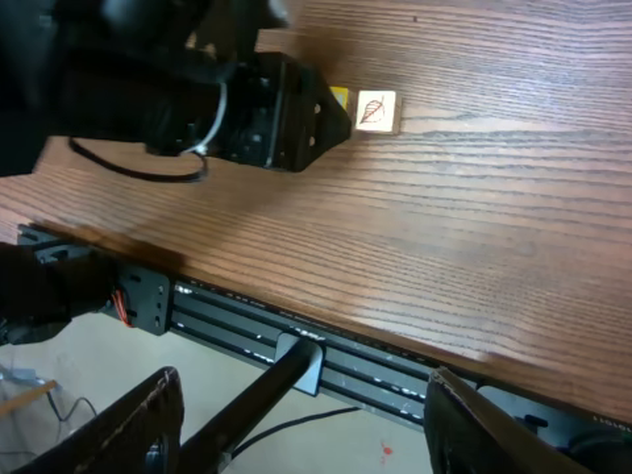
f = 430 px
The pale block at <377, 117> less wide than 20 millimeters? no
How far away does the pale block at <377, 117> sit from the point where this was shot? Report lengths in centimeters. about 33.4 centimeters
